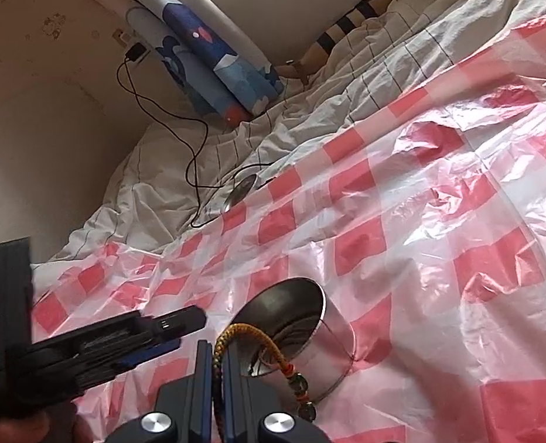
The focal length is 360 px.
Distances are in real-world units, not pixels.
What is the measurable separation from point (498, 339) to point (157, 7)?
95.8 centimetres

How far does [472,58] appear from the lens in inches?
14.47

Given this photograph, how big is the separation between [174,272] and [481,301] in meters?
0.528

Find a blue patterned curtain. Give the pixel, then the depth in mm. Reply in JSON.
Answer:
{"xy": [210, 60], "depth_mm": 845}

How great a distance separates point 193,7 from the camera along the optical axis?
83.4cm

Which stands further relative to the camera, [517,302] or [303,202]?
[303,202]

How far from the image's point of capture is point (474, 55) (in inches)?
14.42

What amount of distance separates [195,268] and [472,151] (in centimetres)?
44.1

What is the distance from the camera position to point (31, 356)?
0.474 ft

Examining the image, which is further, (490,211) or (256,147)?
(256,147)

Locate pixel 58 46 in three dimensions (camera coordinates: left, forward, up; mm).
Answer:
(780, 1090, 710)

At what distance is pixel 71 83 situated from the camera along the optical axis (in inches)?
45.55

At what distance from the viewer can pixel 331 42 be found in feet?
2.880

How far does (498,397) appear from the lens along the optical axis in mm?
132

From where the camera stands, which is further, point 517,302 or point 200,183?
point 200,183

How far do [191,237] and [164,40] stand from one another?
0.535 metres

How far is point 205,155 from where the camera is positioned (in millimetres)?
891

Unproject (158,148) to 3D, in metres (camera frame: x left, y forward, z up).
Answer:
(0.298, 0.912, 0.200)

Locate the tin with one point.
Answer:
[296,340]
